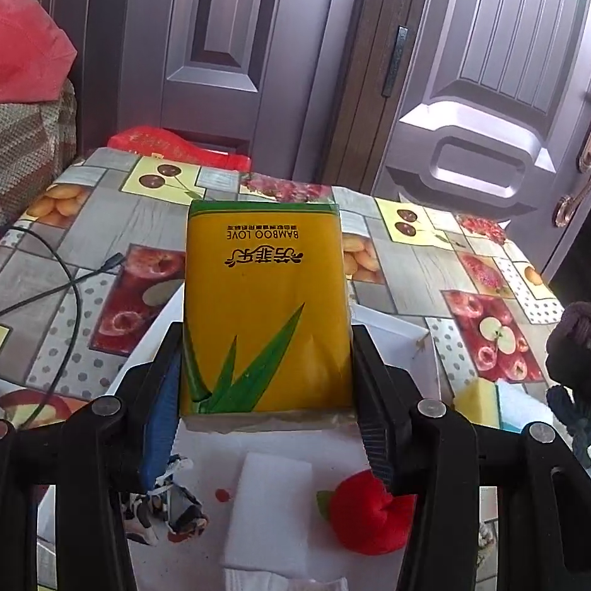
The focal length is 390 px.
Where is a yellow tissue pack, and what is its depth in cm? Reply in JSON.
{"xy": [265, 309], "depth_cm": 10.7}
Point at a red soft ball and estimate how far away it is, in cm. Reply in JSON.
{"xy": [366, 516], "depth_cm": 20.1}
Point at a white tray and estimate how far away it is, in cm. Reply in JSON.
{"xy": [202, 567], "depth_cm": 18.7}
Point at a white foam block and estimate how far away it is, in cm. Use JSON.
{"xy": [268, 516], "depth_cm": 22.0}
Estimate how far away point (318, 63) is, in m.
0.756
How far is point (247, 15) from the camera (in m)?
0.735
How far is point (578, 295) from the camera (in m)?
1.590
